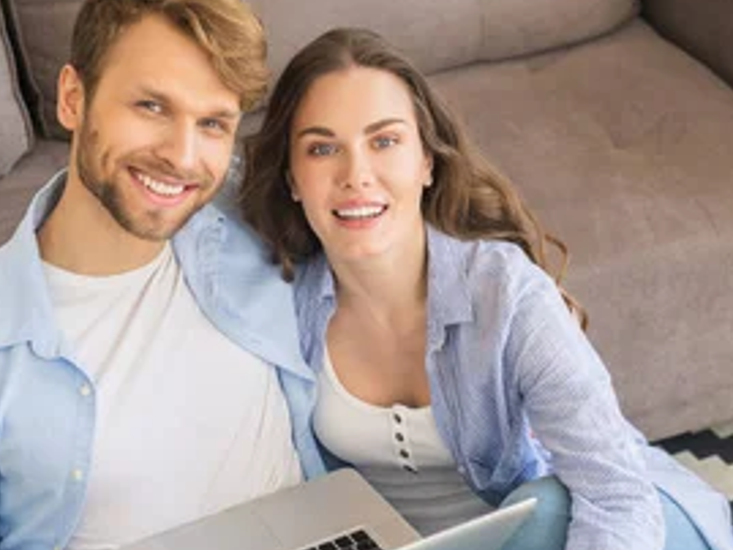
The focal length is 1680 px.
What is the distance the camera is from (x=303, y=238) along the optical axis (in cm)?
174

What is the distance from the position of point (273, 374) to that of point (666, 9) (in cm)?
119

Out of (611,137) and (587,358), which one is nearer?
(587,358)

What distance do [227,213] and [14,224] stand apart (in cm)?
53

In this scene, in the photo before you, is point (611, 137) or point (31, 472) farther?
point (611, 137)

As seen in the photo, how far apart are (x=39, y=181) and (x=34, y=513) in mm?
736

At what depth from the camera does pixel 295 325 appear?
171 centimetres

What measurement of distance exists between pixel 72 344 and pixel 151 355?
77mm

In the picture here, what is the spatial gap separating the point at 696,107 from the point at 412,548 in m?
1.20

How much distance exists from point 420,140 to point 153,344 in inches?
13.0

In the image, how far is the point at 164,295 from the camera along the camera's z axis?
65.3 inches

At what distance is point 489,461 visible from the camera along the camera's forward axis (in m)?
1.71

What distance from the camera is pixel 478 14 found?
2490 mm

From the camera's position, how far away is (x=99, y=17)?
1.59 meters

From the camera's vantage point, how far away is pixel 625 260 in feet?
6.88

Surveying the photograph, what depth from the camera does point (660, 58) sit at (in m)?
2.55

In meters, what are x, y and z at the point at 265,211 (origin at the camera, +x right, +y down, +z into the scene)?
(-0.10, -0.07, 1.72)

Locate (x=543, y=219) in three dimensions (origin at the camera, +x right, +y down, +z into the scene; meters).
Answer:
(0.23, -0.07, 2.15)

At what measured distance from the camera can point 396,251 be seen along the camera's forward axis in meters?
1.67

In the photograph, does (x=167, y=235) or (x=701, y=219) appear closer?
(x=167, y=235)

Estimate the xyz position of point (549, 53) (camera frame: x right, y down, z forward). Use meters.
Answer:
(0.28, -0.34, 2.59)
